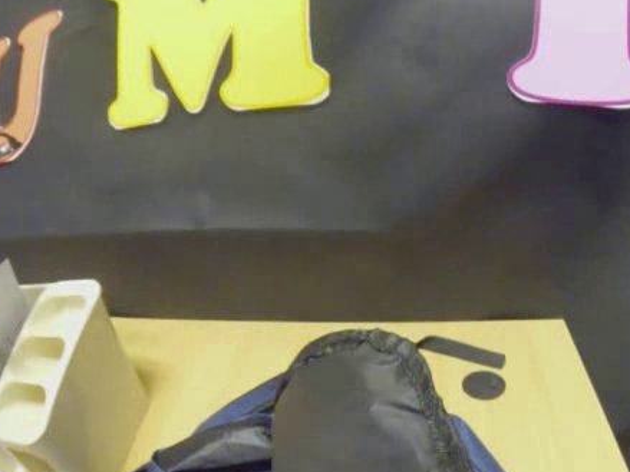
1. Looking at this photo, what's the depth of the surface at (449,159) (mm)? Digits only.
541
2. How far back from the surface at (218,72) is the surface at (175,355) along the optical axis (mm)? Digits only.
118
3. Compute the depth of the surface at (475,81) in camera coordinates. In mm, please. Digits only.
490
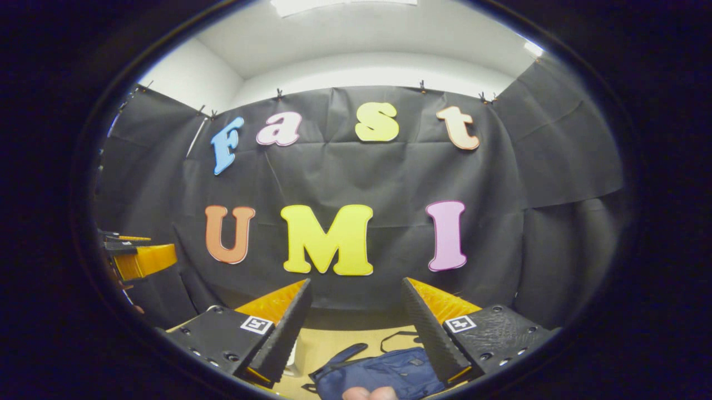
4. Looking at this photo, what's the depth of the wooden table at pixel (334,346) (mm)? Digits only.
570
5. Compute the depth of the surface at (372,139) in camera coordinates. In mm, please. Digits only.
669
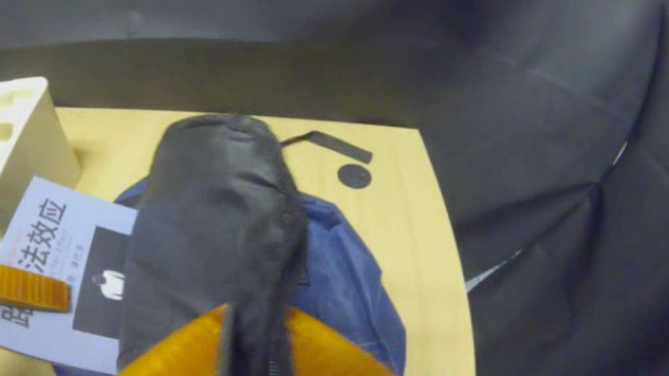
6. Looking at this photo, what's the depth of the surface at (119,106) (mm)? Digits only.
620
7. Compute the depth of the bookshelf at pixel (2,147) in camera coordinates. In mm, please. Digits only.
302
